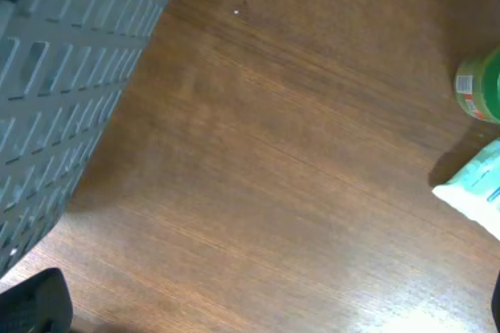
1. How far is the grey slotted basket at pixel [5, 70] laterally from where the fingertips are?
left by 4.2 in
2. How far is the grey slotted basket at pixel [5, 70] in front of your fingers, counting only the gripper's forward direction?
3.5 in
